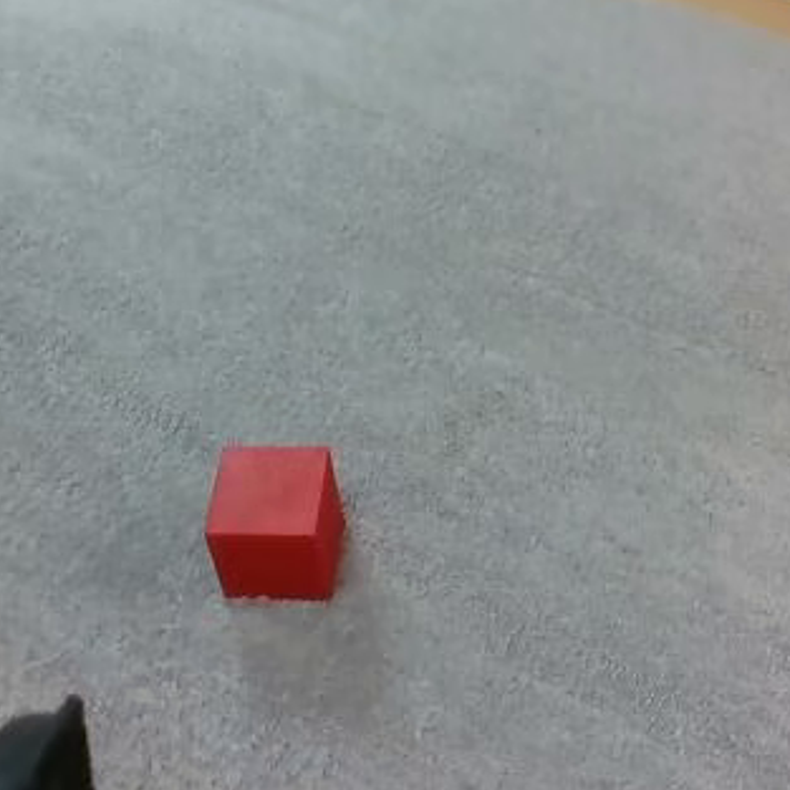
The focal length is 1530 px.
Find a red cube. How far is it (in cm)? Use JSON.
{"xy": [278, 526], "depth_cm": 51.4}
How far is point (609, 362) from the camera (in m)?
0.601
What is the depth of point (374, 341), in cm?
62.1
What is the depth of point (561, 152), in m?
0.688
